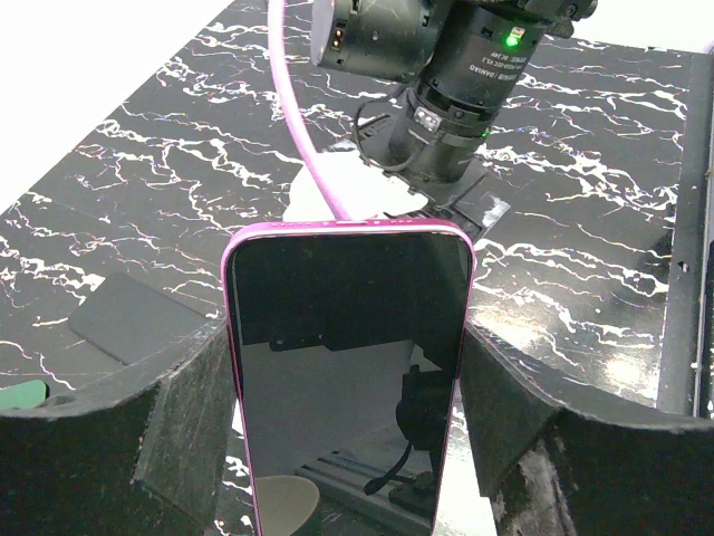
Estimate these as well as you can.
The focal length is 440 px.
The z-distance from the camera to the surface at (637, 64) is 56.3 cm.
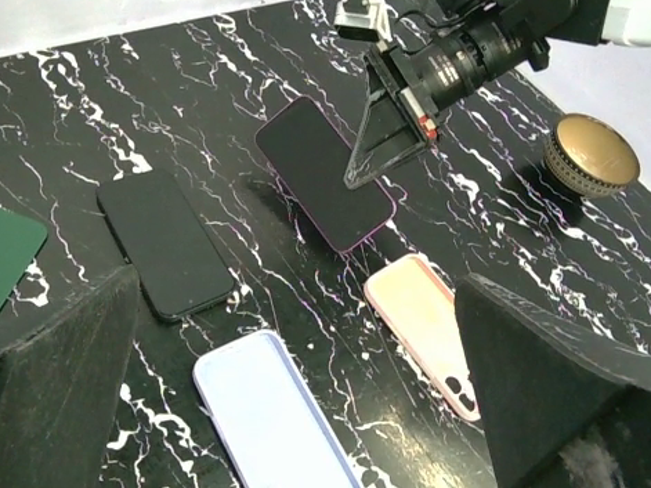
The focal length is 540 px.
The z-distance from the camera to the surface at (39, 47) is 54.3 cm.
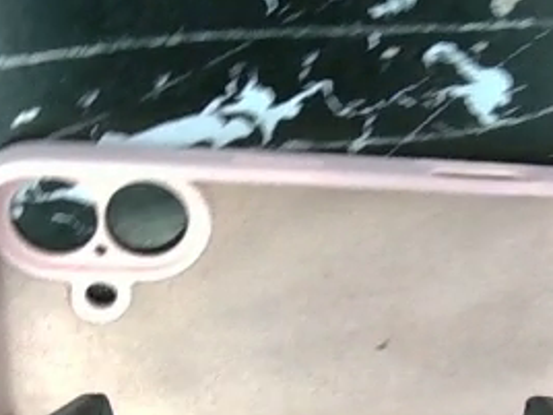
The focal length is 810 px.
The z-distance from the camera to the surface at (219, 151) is 16.1 cm.
